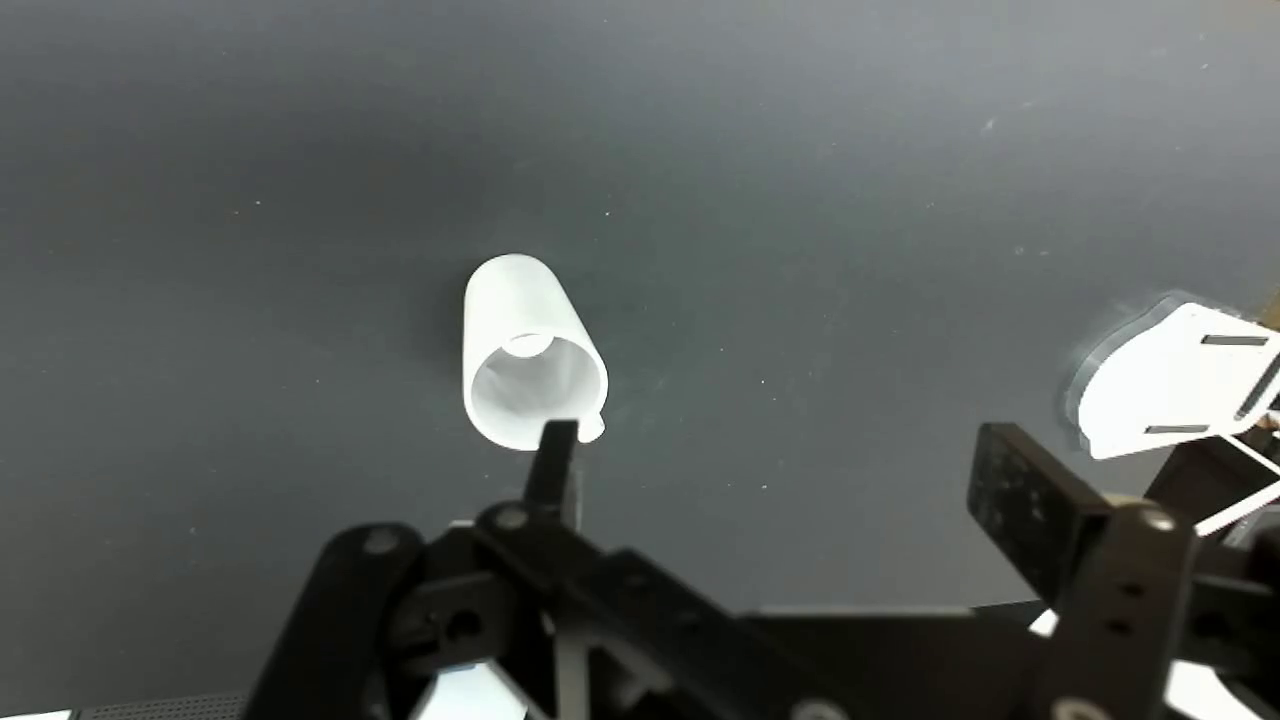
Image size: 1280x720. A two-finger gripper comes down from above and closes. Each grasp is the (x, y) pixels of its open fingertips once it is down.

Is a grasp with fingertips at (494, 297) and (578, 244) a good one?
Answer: No

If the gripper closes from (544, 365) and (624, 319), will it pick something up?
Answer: Yes

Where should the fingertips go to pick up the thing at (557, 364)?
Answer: [[454, 335], [543, 421]]

